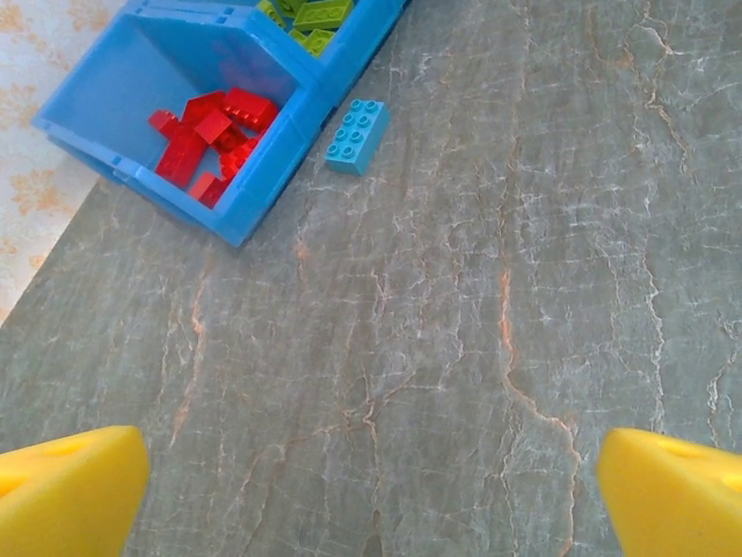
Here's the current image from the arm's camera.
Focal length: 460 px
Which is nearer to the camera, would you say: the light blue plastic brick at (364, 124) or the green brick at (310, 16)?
light blue plastic brick
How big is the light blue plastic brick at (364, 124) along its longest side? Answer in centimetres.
6.7
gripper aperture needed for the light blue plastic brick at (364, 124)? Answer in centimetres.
3.6
